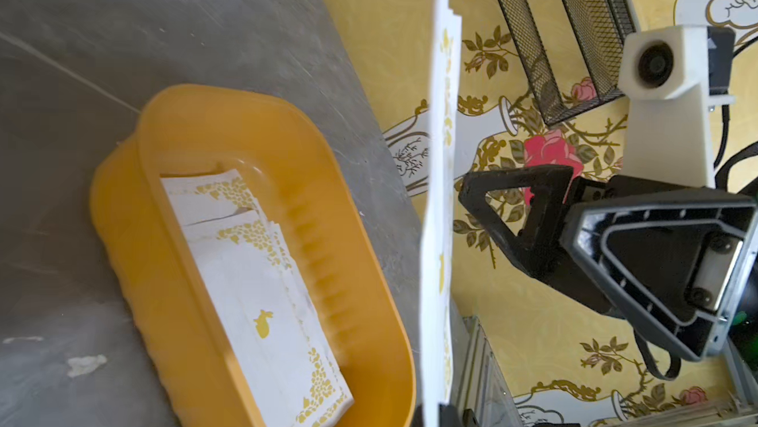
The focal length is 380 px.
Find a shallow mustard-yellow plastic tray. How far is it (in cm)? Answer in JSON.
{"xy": [205, 129], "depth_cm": 24.0}
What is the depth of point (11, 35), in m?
0.194
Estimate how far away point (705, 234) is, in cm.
15.2
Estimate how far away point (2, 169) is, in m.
0.173
